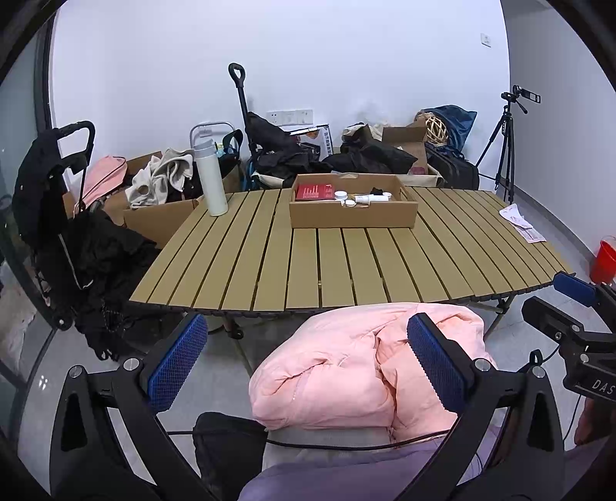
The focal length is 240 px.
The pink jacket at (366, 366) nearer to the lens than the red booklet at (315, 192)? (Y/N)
Y
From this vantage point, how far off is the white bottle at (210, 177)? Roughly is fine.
approx. 60 cm
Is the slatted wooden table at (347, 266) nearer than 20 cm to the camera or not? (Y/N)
N
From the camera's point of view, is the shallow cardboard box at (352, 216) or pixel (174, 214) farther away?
pixel (174, 214)
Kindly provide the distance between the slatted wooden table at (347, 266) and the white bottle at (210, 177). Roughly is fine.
approx. 44 cm
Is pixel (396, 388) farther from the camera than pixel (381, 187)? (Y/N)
N
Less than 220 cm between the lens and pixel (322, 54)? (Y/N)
Y
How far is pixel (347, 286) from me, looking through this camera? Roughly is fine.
approx. 40 cm
